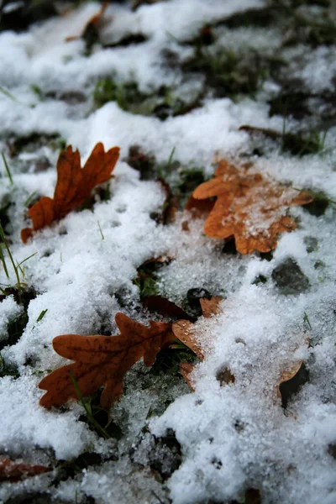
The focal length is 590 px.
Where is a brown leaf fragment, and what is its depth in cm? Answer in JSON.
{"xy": [102, 361], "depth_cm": 34.1}
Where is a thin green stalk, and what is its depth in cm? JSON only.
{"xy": [87, 409], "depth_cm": 32.9}
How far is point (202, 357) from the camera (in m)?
0.350
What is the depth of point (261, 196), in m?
0.426
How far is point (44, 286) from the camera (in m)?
0.387
